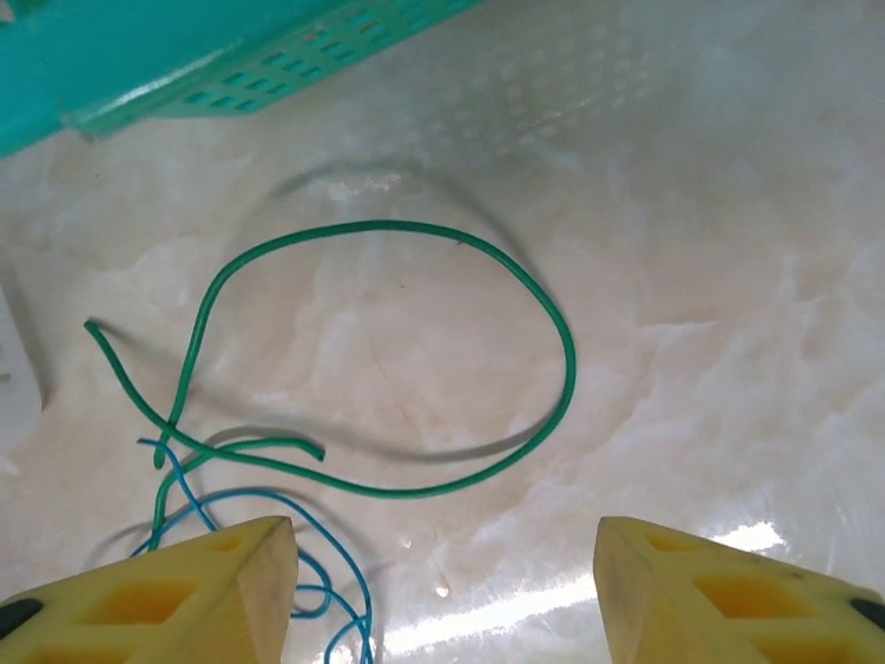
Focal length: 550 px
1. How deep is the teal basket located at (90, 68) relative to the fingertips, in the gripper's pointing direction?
about 0.6 centimeters
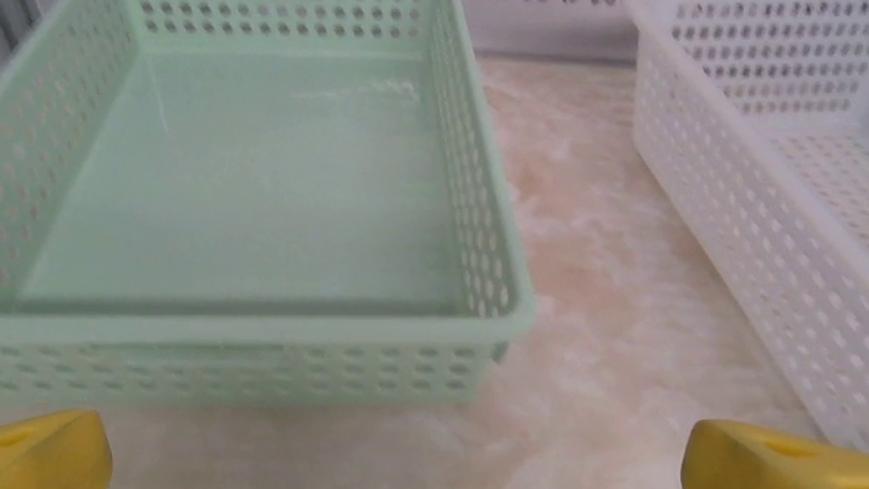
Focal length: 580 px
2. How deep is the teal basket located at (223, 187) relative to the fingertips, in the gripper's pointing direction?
about 27.0 centimeters
